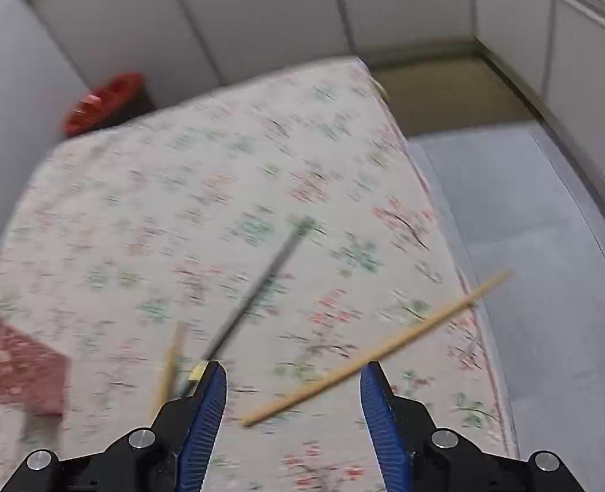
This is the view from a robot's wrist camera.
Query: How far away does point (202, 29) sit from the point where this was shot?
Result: approx. 33.0in
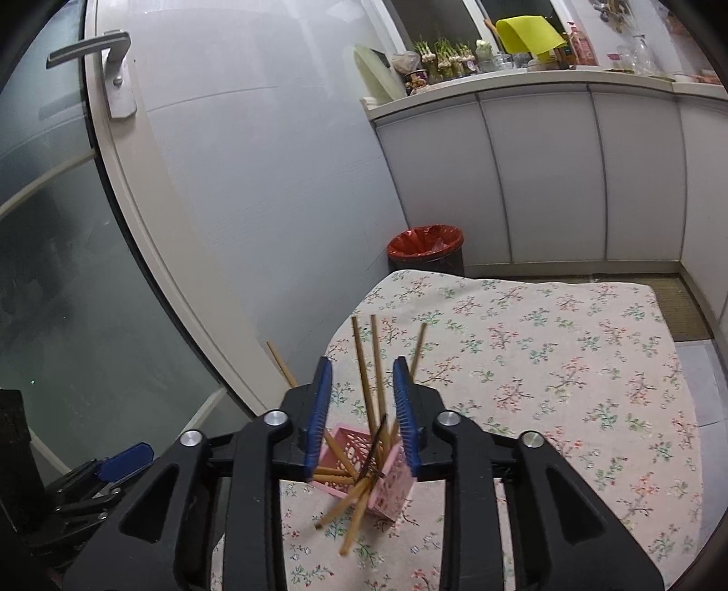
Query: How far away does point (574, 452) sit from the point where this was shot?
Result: approx. 8.6in
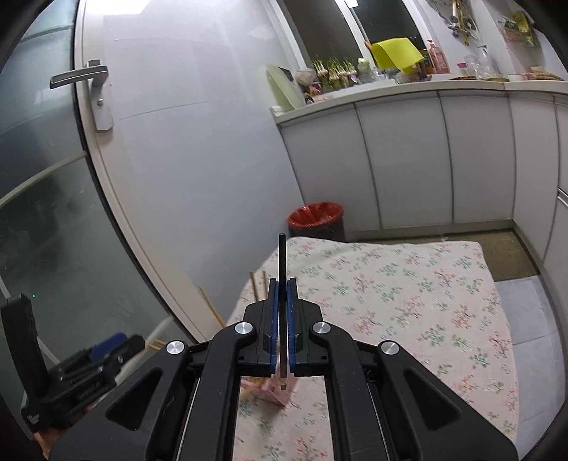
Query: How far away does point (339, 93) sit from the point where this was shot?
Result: approx. 49.0in
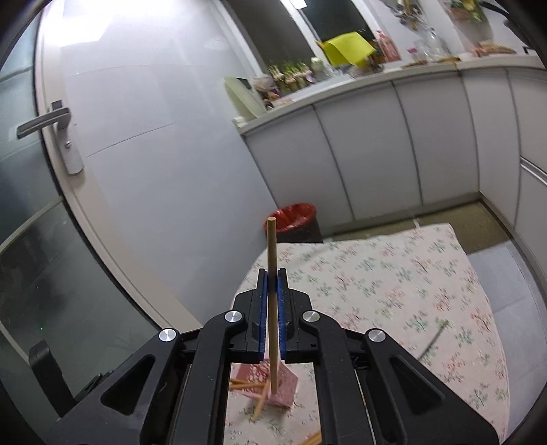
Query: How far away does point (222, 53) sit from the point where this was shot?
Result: approx. 40.4in
